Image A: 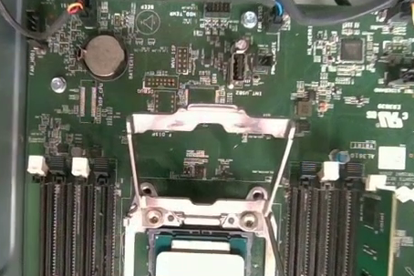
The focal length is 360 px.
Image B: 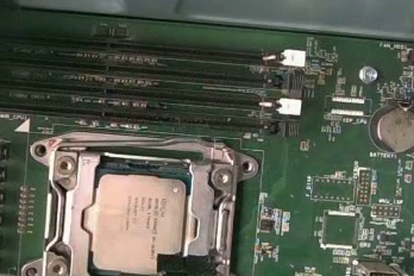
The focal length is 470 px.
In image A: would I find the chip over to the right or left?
right
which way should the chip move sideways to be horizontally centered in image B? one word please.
right
